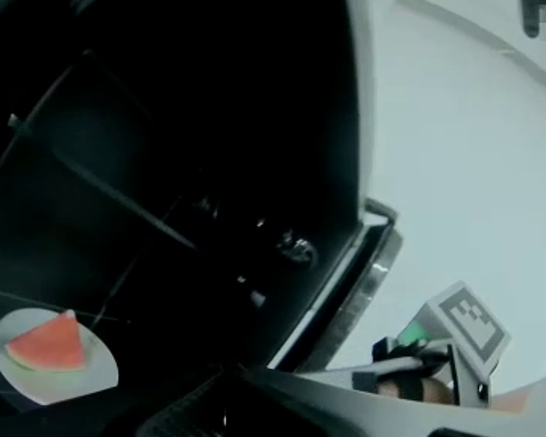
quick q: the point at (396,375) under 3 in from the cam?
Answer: No
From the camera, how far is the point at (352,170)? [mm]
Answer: Roughly 205 mm
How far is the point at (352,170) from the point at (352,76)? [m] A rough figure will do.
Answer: Roughly 0.09 m
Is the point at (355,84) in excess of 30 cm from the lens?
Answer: No
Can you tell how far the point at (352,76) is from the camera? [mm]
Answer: Roughly 129 mm
